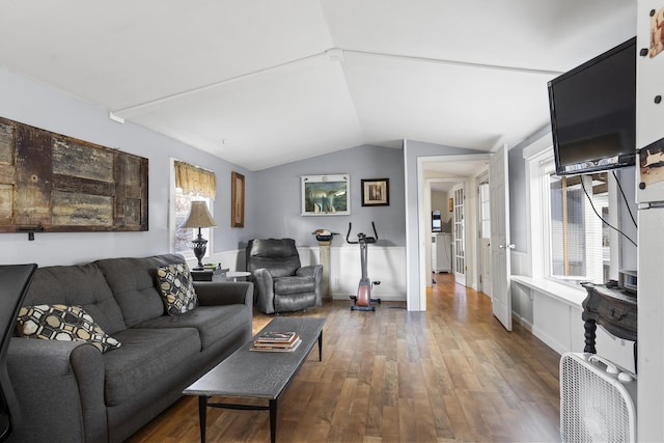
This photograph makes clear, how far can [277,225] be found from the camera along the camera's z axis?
6.24 m

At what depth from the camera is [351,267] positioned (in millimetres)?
6000

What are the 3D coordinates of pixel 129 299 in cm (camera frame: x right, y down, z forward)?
(-146, 56, 274)

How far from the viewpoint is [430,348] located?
351 centimetres

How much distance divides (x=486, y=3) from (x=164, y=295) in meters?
2.93

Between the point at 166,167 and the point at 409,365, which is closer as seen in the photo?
the point at 409,365

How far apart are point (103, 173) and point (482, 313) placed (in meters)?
4.40

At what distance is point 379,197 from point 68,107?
4.22m

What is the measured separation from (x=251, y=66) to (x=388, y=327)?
3.01 m

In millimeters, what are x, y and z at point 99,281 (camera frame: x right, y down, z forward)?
(-1578, 408, 2584)

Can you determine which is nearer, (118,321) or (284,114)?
(118,321)

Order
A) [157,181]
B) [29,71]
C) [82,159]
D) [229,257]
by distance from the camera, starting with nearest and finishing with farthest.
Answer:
[29,71]
[82,159]
[157,181]
[229,257]

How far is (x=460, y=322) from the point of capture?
443 cm

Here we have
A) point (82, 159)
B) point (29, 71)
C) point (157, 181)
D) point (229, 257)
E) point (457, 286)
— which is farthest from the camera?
point (457, 286)

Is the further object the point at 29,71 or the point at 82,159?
the point at 82,159

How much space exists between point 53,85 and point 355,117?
120 inches

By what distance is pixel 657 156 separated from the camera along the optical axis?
1187mm

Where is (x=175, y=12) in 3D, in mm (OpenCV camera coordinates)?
(-852, -1138, 2082)

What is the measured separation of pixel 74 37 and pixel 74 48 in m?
0.12

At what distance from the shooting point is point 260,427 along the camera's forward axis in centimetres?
211

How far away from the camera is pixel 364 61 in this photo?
9.97ft

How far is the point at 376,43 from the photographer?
2676mm

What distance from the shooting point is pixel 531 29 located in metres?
2.12
